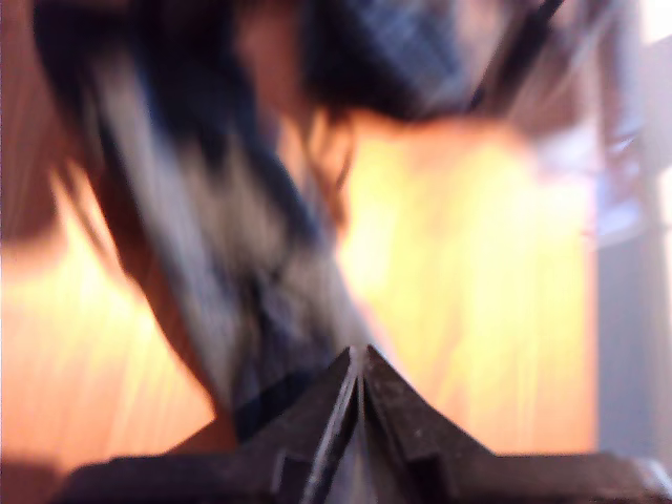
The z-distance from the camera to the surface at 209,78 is 17 centimetres.
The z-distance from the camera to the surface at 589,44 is 30 centimetres.
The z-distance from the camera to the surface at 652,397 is 27 centimetres.
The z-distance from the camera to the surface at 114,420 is 14 centimetres.
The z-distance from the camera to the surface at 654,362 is 28 centimetres.
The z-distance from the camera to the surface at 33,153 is 15 centimetres.
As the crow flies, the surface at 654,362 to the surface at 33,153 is 32 centimetres.
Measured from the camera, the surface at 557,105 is 28 centimetres away.
